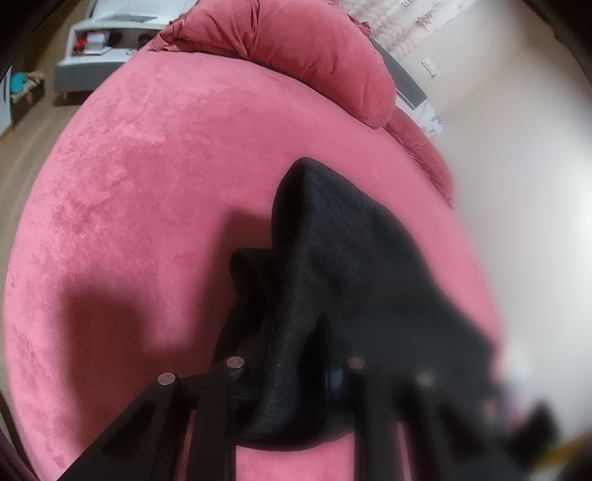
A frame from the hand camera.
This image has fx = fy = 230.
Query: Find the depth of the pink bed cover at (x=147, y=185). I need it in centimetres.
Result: 16.4 cm
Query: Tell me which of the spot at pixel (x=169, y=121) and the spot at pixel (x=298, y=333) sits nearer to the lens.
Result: the spot at pixel (x=298, y=333)
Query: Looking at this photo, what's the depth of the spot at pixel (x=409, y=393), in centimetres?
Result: 6.4 cm
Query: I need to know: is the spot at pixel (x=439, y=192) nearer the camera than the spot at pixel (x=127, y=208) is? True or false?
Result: false
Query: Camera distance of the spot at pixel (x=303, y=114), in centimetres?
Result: 40.7 cm
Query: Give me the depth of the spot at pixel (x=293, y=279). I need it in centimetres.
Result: 11.0 cm
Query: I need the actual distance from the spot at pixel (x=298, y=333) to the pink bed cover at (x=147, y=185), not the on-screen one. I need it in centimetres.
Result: 17.7 cm
